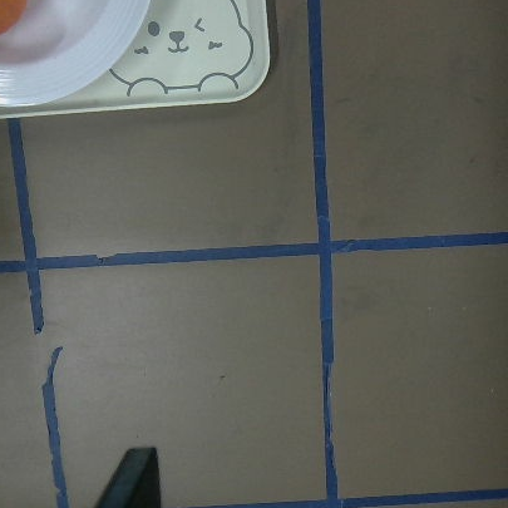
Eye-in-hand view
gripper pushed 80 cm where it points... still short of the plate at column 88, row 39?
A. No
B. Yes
A
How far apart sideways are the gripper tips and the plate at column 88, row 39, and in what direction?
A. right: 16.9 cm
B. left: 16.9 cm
B
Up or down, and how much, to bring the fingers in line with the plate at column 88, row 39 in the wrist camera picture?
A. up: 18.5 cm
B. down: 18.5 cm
A
